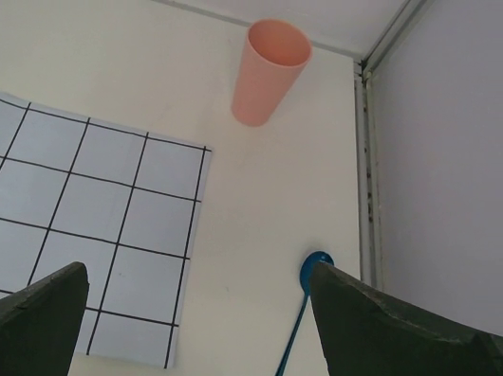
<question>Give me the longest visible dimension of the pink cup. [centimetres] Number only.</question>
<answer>13.9</answer>
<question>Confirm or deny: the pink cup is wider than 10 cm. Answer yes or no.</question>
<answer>No</answer>
